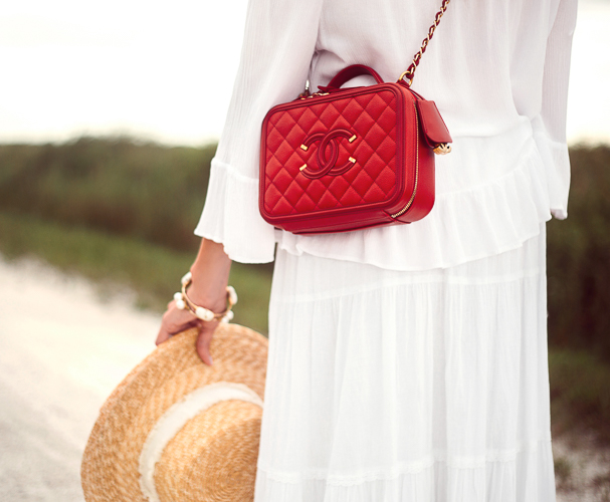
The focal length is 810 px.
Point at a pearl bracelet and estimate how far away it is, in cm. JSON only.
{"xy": [203, 310], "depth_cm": 105.7}
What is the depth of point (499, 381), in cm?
97.6
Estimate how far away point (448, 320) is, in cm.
93.5
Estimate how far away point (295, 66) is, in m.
0.924
